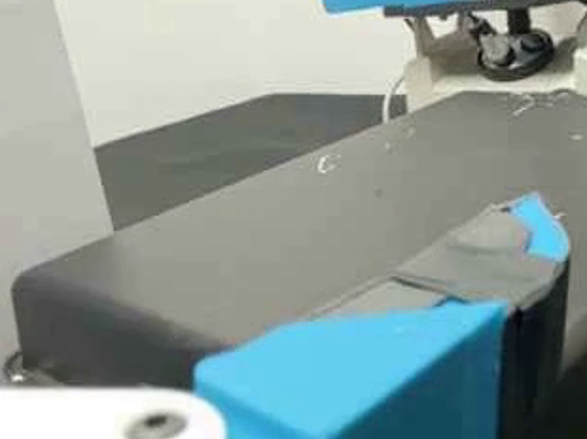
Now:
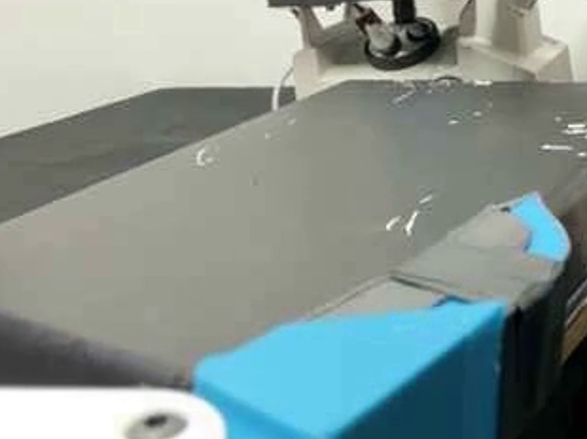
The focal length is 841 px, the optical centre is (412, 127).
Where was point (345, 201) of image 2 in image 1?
[470, 214]
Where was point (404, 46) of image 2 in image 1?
[518, 57]
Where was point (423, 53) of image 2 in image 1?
[537, 65]
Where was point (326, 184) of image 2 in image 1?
[450, 196]
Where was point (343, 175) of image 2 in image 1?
[467, 187]
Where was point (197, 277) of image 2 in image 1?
[327, 284]
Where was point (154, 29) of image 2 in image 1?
[270, 37]
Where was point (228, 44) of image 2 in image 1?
[340, 52]
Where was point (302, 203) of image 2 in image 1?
[426, 214]
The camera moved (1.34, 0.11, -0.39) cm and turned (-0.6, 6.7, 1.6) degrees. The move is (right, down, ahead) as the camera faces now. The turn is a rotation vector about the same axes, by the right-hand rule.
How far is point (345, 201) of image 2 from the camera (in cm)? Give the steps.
Match in image 1: (470, 214)
Lens distortion: small
With the camera's turn undone = (470, 214) rotated by (0.6, -6.7, -1.6) degrees = (374, 205)
Parallax in x = 374 − 345 = 29 px
Pixels from centre = 374 − 412 = -38 px
Depth = (focal length × move right − pixels from centre × move ahead) ÷ parallax = (841 × 1.34 − (-38) × (-0.39)) ÷ 29 = (1126.94 − 14.82) ÷ 29 = 1112.12 ÷ 29 = 38.3 cm
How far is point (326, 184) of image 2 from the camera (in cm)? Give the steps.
Match in image 1: (450, 196)
Lens distortion: small
With the camera's turn undone = (450, 196) rotated by (0.6, -6.7, -1.6) degrees = (353, 188)
Parallax in x = 353 − 326 = 27 px
Pixels from centre = 353 − 412 = -59 px
Depth = (focal length × move right − pixels from centre × move ahead) ÷ parallax = (841 × 1.34 − (-59) × (-0.39)) ÷ 27 = (1126.94 − 23.01) ÷ 27 = 1103.93 ÷ 27 = 40.9 cm
